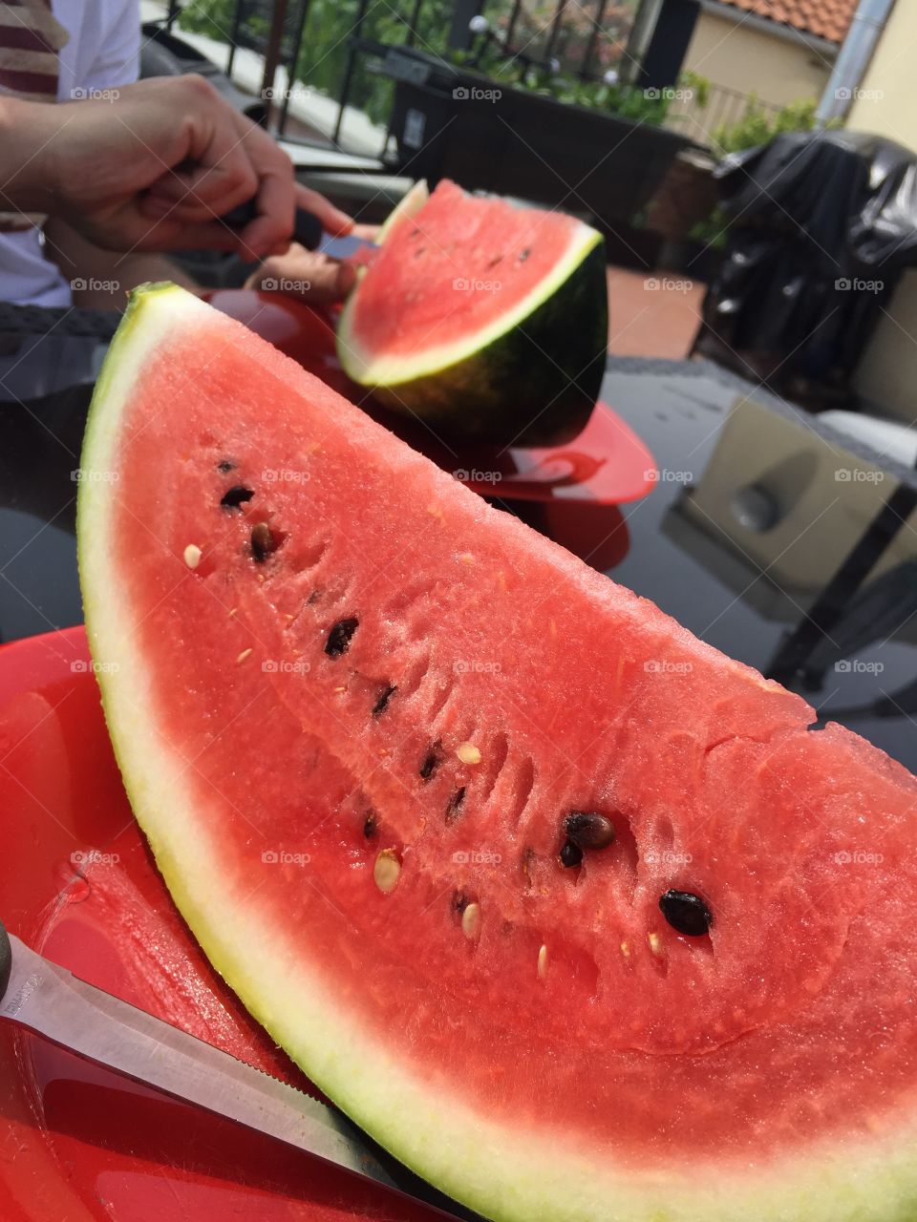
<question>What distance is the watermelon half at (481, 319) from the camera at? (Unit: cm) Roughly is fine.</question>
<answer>53 centimeters</answer>
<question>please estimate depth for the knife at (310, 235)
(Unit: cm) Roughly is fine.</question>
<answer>67 centimeters</answer>
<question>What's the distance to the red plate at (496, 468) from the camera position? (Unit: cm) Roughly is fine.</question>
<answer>56 centimeters</answer>
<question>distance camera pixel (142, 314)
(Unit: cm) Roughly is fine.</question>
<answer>36 centimeters</answer>
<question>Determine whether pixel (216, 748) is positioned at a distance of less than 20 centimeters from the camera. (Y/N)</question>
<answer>N</answer>
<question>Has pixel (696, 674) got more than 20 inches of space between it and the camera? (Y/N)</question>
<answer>N</answer>
